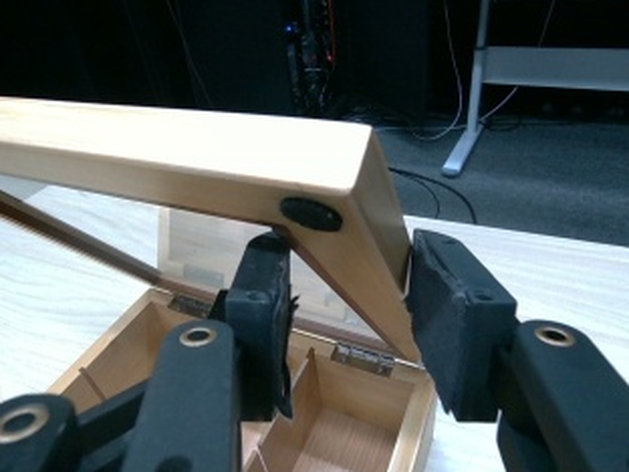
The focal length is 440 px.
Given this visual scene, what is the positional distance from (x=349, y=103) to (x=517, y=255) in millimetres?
1989

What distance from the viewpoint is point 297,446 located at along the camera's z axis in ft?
0.978

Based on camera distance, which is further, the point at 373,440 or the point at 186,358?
the point at 373,440

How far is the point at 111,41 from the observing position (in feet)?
5.142

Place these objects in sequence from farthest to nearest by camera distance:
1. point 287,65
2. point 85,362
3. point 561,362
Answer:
point 287,65
point 85,362
point 561,362

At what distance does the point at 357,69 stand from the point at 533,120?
0.896m

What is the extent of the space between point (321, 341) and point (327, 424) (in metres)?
0.074

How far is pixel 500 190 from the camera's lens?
5.561 ft

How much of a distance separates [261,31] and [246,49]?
0.284 ft

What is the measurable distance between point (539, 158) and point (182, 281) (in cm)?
189.2

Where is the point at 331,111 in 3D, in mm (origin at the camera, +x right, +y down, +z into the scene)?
(86, -622, 2196)

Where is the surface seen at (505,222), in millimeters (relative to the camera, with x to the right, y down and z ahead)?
(670, -46, 1536)

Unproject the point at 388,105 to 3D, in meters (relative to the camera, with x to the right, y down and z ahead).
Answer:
(0.360, -0.636, 2.139)

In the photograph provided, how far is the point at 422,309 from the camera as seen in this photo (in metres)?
0.094

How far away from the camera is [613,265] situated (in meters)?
0.420

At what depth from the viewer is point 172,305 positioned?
329 millimetres

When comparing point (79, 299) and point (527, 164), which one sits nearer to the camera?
point (79, 299)

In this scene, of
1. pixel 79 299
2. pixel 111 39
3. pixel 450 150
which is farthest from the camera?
pixel 450 150

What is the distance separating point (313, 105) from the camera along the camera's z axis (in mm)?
2110

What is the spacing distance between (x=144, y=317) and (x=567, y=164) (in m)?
1.907

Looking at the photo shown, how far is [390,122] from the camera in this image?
224.3cm

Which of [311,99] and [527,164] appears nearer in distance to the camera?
[527,164]

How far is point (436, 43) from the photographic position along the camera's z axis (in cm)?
203.4
